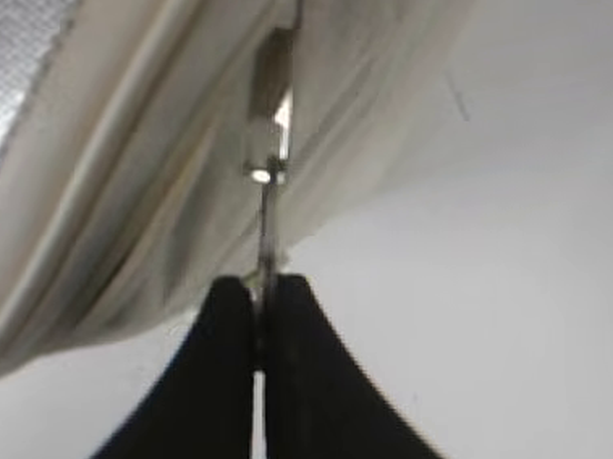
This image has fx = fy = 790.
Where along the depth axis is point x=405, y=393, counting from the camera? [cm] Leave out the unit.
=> 23.5
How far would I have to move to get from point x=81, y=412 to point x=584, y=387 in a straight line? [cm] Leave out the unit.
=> 16.9
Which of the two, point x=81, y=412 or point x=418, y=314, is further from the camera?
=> point x=81, y=412
